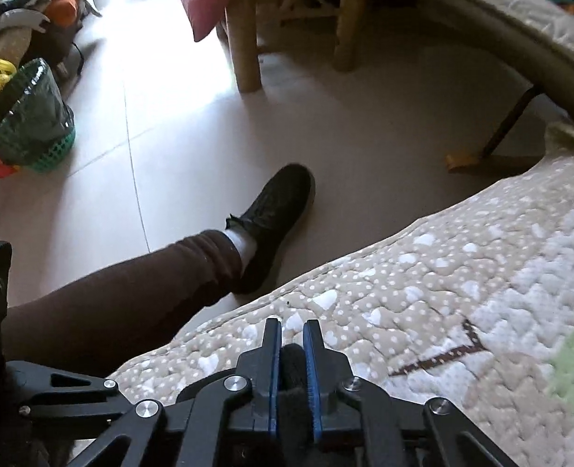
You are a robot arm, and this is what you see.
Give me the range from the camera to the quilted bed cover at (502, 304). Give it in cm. 14.6
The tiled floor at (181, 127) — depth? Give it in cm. 61.2
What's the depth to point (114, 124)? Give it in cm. 63.6
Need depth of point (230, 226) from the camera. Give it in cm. 41.4
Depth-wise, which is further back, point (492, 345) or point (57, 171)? point (57, 171)
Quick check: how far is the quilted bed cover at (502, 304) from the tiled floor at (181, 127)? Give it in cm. 67.7
